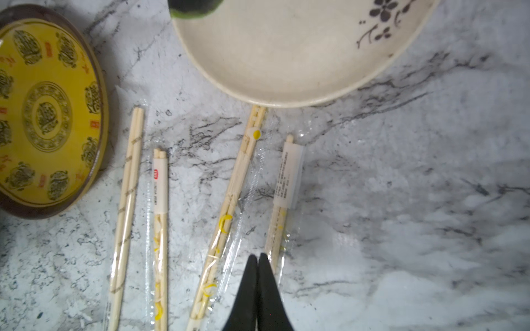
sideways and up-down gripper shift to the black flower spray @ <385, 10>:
right 7.0 centimeters, up 11.2 centimeters
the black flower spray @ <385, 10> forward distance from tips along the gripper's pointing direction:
6.6 centimeters
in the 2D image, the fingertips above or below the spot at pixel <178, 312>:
above
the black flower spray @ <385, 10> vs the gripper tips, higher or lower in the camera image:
higher
